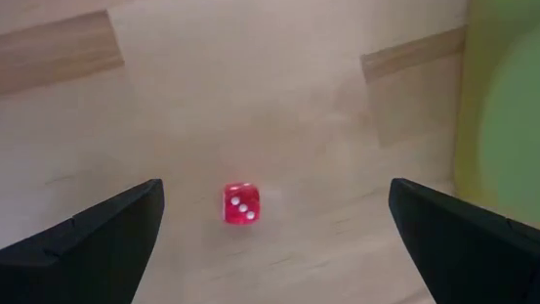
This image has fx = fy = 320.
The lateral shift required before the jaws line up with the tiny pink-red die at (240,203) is 1.4cm left.
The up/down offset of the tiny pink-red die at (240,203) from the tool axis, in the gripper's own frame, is 1.3cm down.
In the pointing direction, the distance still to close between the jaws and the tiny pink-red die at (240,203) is 1.1cm.
